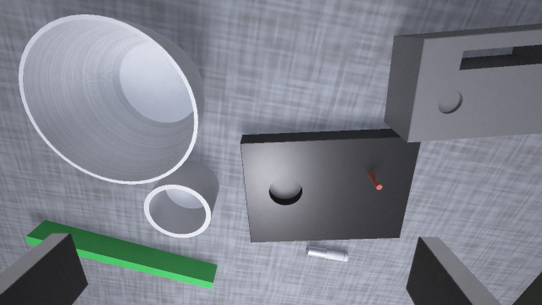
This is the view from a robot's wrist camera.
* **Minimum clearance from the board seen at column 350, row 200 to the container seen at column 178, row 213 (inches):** 1.0
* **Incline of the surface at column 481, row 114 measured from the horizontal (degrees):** 0
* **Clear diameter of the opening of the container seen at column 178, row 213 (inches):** 1.8
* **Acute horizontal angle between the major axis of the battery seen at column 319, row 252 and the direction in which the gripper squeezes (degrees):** 13
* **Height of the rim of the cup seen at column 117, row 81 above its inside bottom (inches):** 2.7
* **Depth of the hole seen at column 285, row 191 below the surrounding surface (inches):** 0.4
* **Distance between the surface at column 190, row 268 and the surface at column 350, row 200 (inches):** 7.2
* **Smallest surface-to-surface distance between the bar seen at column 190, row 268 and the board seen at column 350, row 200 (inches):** 2.6
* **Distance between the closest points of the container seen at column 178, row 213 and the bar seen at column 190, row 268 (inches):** 2.7
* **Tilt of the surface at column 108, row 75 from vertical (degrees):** 18
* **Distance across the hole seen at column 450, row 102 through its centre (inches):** 0.6
